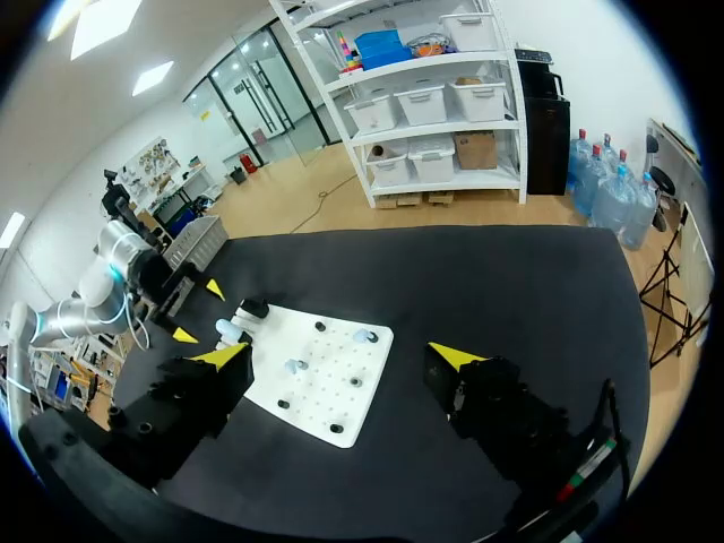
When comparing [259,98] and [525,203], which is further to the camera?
[259,98]

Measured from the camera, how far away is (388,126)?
51.01 inches

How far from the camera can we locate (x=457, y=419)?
6.6cm

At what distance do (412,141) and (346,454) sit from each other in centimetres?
167.7

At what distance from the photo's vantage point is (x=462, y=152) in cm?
134.1

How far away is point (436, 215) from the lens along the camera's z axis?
4.955 feet

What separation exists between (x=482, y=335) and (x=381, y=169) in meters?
1.502

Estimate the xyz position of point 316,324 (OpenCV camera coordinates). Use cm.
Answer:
(-4.3, 8.3, 32.3)

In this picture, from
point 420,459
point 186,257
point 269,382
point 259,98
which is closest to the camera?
point 420,459

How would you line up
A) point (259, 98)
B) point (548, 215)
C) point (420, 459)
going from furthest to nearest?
point (259, 98) → point (548, 215) → point (420, 459)

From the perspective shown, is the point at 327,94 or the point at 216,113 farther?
the point at 216,113

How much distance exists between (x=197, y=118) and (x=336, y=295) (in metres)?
4.804

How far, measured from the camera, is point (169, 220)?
2.894 metres

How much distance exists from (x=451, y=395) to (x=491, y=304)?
0.769 ft

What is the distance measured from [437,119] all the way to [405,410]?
142.0 cm

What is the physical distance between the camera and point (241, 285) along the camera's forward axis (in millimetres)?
482

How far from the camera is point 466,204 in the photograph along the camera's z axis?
1464 mm

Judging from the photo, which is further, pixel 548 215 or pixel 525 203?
pixel 525 203

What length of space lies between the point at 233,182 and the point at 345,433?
188.43 inches

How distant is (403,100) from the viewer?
1102 millimetres

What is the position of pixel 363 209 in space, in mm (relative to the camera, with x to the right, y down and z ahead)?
(128, -425, 1854)

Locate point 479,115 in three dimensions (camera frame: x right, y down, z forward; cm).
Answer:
(71.3, -80.2, 96.8)

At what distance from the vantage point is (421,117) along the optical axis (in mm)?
1154
